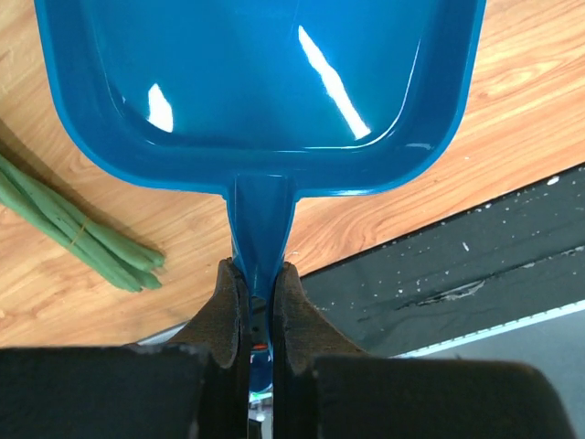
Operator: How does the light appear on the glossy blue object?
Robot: The light forms bright white reflections on its shiny surface.
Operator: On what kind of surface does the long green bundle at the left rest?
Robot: The green bundle rests on a surface with a wood-grain pattern.
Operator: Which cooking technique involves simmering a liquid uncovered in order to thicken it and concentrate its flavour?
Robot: Reduction
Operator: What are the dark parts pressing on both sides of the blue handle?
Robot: The fingers of a gripper
Operator: Depth to pixel 380,335, please. Round it.
Robot: approx. 36 cm
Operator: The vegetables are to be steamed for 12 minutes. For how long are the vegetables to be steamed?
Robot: 12 minutes
